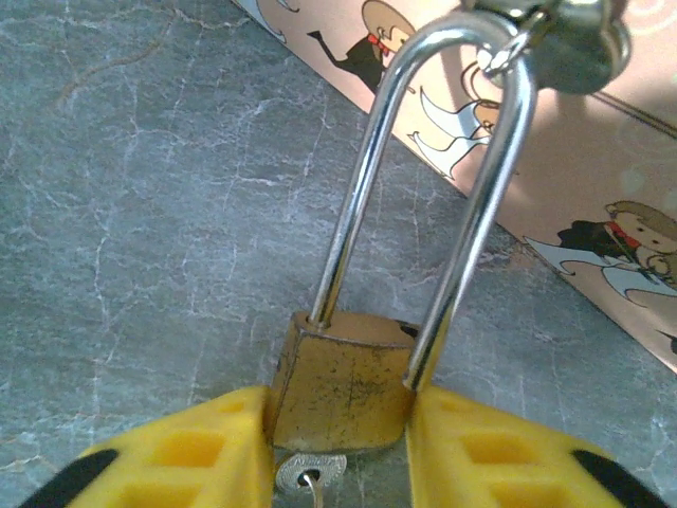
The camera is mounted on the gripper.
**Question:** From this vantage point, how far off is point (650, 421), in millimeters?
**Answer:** Roughly 103 mm.

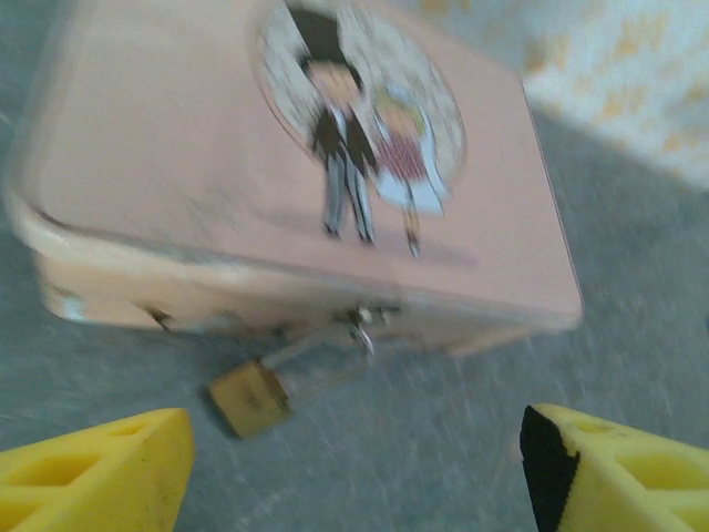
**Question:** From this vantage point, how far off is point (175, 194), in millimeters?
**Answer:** Roughly 136 mm.

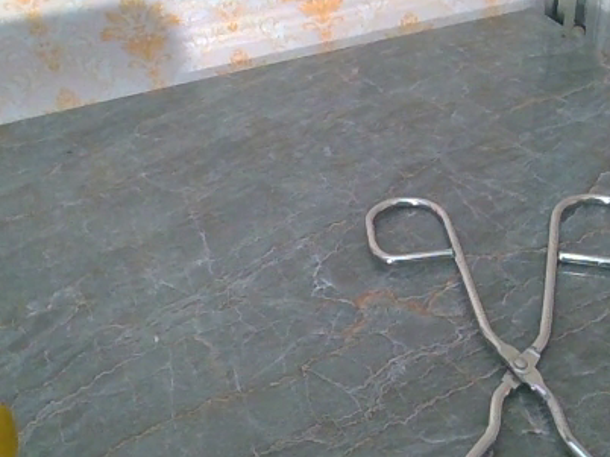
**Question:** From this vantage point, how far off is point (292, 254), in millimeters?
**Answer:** Roughly 276 mm.

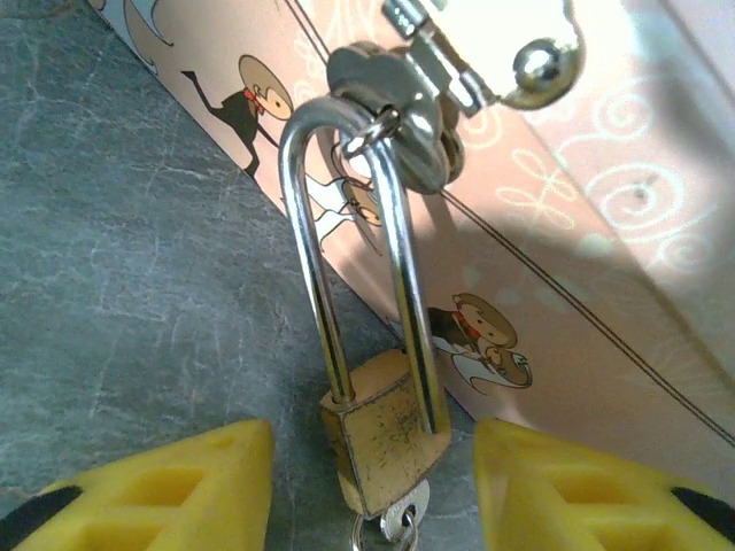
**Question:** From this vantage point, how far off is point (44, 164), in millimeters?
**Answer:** Roughly 91 mm.

